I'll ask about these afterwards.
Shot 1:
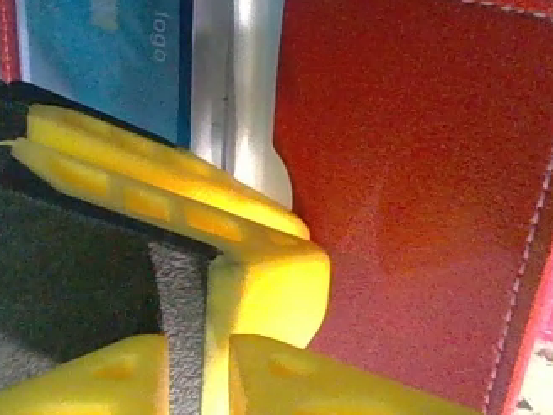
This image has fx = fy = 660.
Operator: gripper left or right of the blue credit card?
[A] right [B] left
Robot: [A] right
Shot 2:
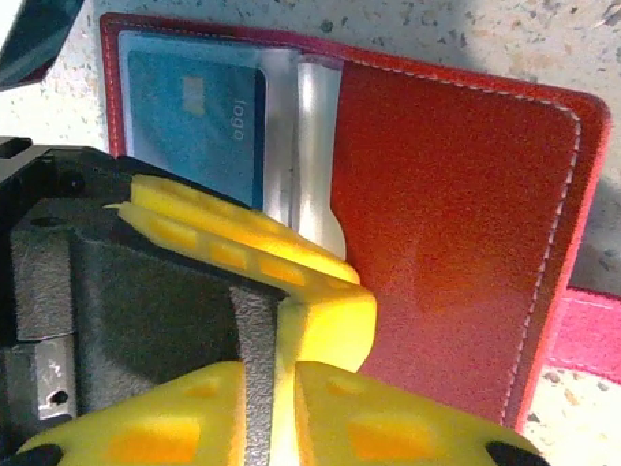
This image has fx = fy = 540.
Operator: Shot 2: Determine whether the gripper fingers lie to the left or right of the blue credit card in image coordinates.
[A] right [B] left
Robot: [A] right
